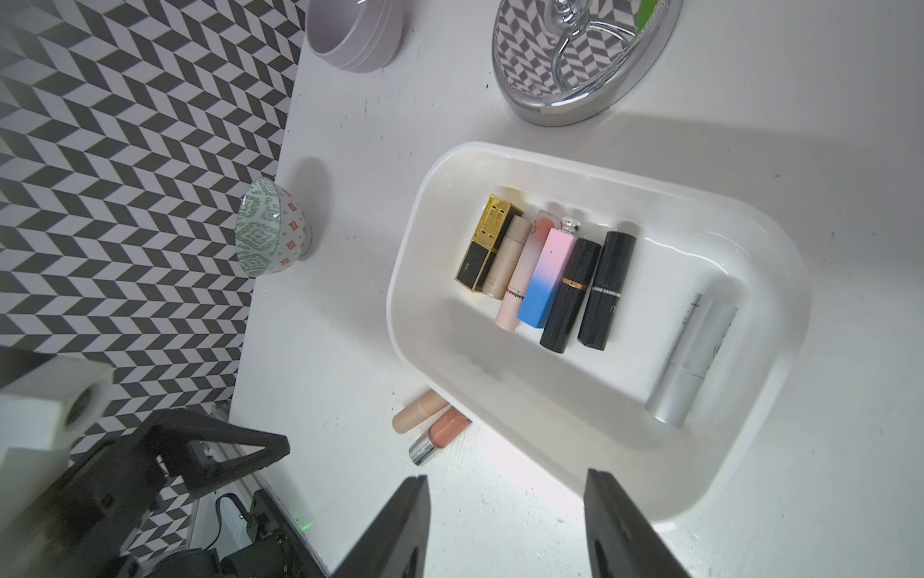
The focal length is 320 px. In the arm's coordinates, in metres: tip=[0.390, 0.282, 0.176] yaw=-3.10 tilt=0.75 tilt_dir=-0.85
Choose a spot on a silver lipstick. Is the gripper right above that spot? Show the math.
Silver lipstick: pixel (691, 357)
Spot straight below the gripper: (604, 399)
Offset right in the image ≈ 0.055 m
Offset up in the image ≈ 0.032 m
Image right, in the arm's axes = (cos(yaw), sin(yaw)) = (cos(-3.10), sin(-3.10)) = (-0.999, -0.042)
Image up, in the arm's axes = (-sin(yaw), cos(yaw)) = (0.042, -0.999)
Move = offset right · image right + offset up · image up = 0.055 · (-0.999, -0.042) + 0.032 · (0.042, -0.999) = (-0.054, -0.034) m
Goal = tip + move = (0.390, 0.282) + (-0.054, -0.034) = (0.336, 0.248) m
Length of the move = √((-0.054)² + (-0.034)²) = 0.064 m
Lined up (within 0.02 m)? 0.064 ≥ 0.02, so no
